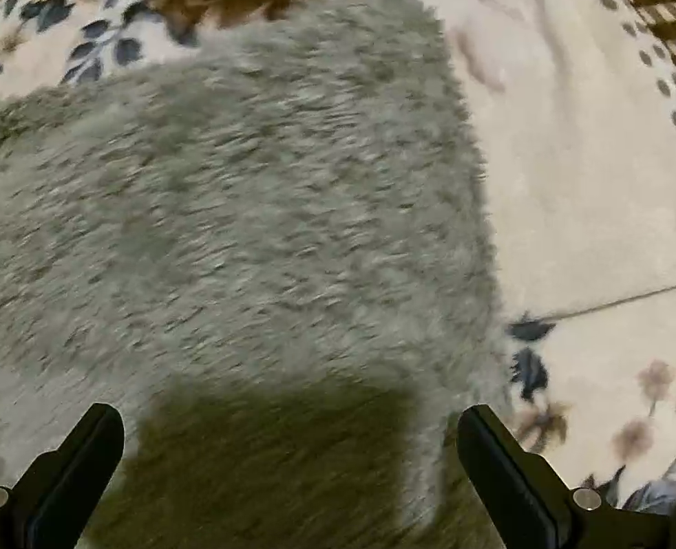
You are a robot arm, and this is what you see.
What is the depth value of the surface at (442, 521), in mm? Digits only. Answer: 132
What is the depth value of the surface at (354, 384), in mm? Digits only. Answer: 138
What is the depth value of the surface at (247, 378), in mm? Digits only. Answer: 139
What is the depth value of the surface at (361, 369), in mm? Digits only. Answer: 138
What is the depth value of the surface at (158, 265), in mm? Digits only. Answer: 143
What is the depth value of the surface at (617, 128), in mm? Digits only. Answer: 153
